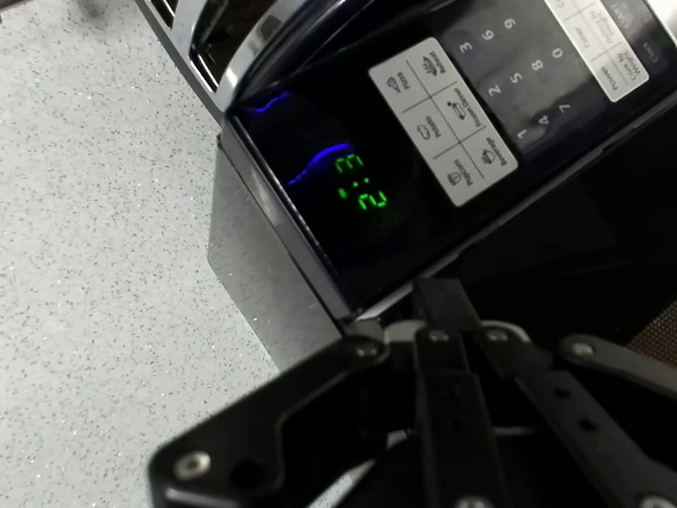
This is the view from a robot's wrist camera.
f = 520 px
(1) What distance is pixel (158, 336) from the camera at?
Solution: Roughly 65.0 cm.
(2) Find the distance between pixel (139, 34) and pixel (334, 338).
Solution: Roughly 62.9 cm.
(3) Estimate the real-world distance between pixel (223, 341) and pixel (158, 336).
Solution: Roughly 8.0 cm.
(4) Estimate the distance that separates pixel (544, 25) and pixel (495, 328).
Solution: Roughly 17.5 cm.
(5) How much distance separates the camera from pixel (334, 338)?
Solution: Roughly 23.7 cm.
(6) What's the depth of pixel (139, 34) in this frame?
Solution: Roughly 70.0 cm.
